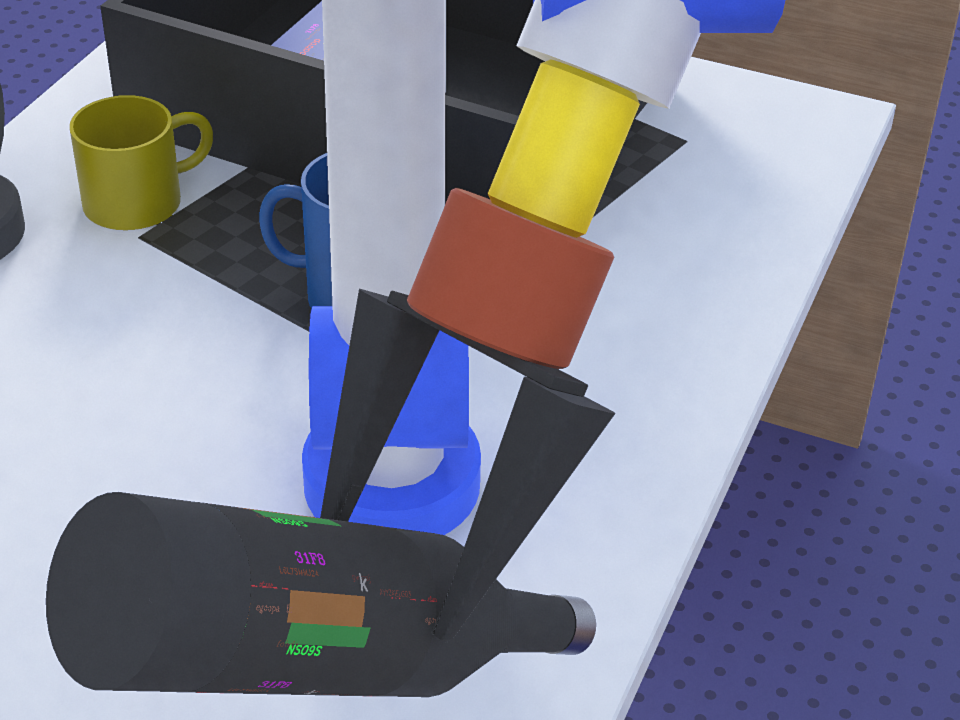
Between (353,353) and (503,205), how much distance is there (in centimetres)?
10.8

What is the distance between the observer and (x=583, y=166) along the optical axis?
72.6 cm

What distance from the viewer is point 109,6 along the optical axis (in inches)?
56.41

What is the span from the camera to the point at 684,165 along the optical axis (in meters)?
1.486

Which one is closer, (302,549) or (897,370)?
(302,549)

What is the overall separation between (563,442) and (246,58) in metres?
0.772

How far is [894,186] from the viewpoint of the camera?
194.2 cm

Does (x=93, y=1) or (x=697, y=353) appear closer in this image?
(x=697, y=353)

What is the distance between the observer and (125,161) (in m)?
1.355

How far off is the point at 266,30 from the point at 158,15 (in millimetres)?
224

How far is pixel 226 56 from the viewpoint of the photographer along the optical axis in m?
1.403

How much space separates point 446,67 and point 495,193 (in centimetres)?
87.8

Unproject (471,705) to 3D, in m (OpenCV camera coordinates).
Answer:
(-0.005, 0.210, 1.045)

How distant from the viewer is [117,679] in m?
0.647

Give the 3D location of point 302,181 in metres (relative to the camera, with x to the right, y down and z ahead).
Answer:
(-0.131, -0.132, 1.265)

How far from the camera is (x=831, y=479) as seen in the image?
215.5cm
